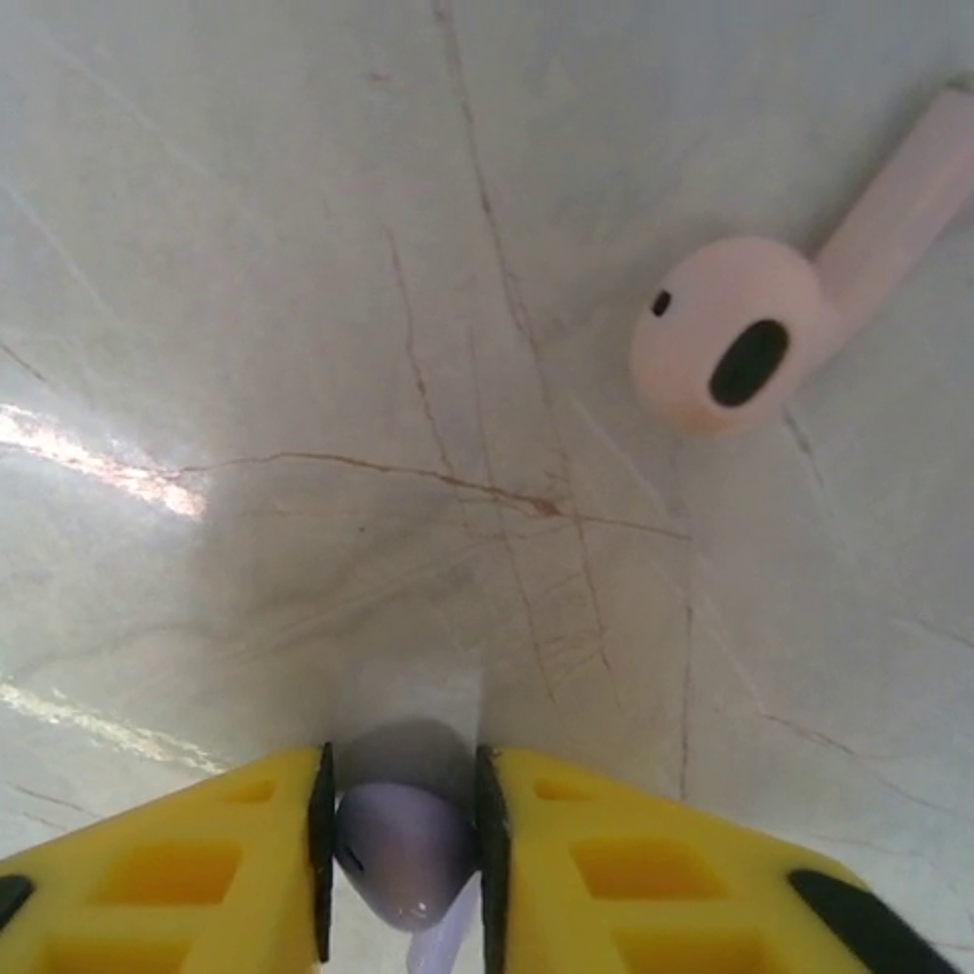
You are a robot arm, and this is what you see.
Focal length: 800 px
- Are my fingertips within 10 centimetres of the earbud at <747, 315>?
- yes
